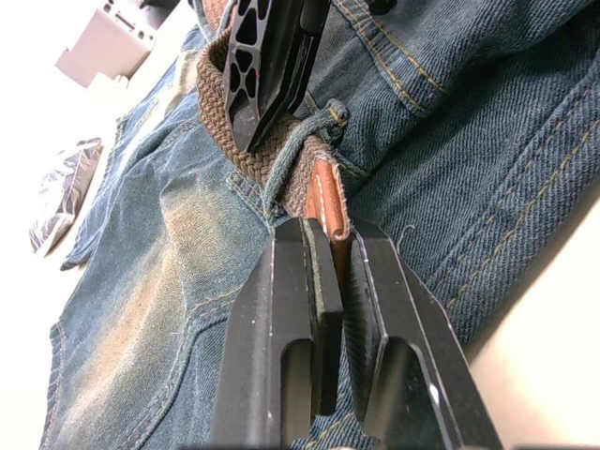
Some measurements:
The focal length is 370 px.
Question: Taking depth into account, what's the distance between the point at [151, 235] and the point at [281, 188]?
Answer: 14.7 cm

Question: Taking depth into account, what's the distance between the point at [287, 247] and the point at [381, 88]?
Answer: 7.4 cm

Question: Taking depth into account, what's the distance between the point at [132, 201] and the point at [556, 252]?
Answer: 27.2 cm

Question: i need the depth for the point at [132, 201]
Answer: 28.2 cm

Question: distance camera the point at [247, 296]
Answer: 6.7 cm

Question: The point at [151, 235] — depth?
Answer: 24.9 cm

